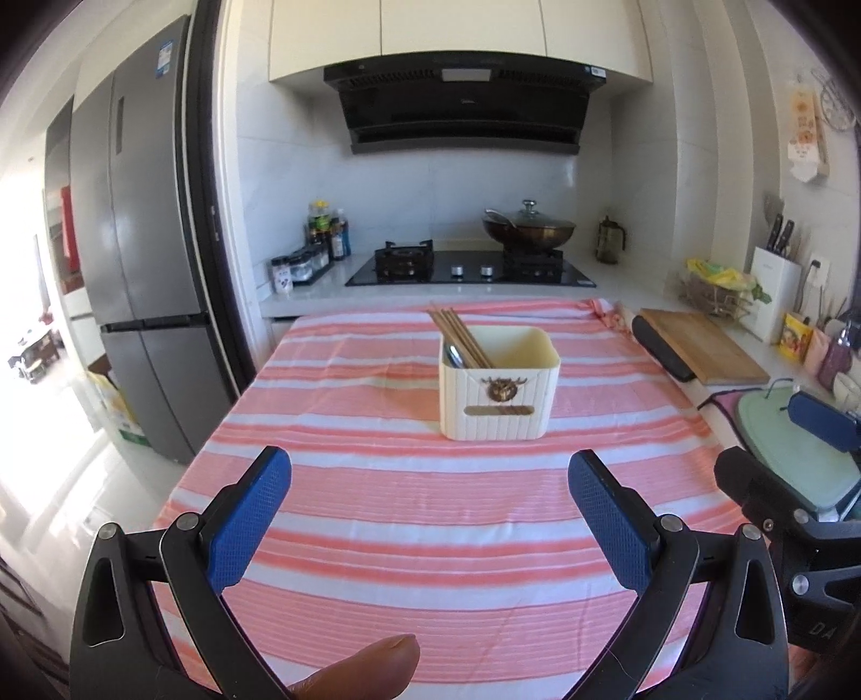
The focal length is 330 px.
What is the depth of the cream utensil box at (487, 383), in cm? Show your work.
Real size ≈ 15.4 cm
Endpoints: (439, 383), (556, 383)
Size in pixels = 556 - 439 = 117 px
Distance from the camera = focal length * real size / size in pixels = 330 * 15.4 / 117 = 43.4 cm
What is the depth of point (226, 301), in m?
0.810
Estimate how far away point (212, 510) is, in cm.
6.8
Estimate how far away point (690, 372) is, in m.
0.476
